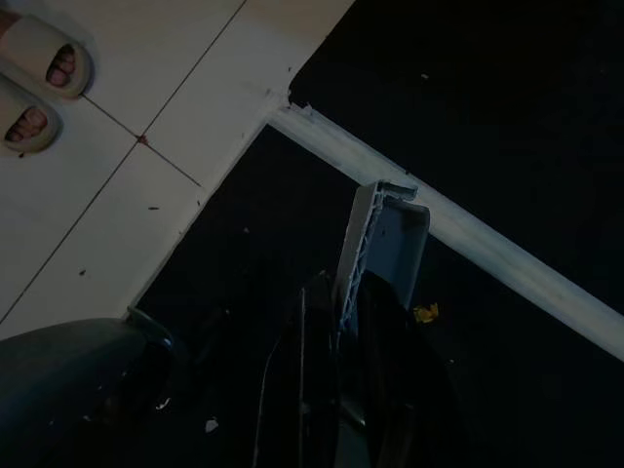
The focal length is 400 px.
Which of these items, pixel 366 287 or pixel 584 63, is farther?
pixel 584 63

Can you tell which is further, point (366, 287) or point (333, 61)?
point (333, 61)

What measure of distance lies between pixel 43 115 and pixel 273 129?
46.7 cm

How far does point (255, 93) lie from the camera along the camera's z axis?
0.747m

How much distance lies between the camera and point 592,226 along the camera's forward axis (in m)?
0.652

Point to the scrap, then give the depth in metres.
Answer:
[425,314], 0.669 metres

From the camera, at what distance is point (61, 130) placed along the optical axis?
0.792m

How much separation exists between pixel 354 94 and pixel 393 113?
0.081m

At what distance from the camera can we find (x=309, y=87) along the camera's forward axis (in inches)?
28.83

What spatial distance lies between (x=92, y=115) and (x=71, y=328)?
2.023 feet

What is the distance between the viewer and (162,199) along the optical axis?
75.1 centimetres

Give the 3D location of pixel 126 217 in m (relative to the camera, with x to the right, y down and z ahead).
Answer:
(-0.360, -0.021, 0.759)

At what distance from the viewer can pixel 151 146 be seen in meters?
0.767

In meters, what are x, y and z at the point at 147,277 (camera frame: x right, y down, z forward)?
(-0.309, 0.092, 0.740)

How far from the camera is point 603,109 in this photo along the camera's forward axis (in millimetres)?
673

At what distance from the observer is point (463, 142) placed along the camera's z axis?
68.7cm

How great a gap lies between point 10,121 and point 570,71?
1054 millimetres
